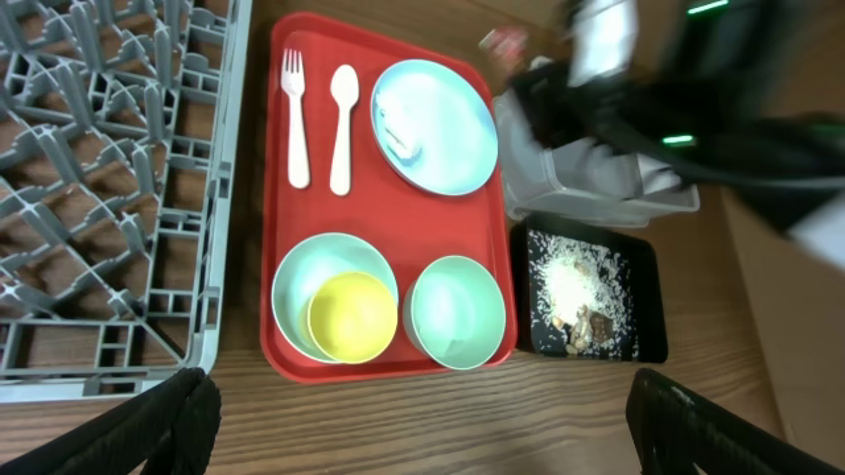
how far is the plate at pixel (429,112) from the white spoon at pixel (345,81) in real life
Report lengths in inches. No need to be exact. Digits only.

5

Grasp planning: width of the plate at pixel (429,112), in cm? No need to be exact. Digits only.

18

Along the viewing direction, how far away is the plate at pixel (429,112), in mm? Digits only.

554

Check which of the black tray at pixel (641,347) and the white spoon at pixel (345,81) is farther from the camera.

black tray

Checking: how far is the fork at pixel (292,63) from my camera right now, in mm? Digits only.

469

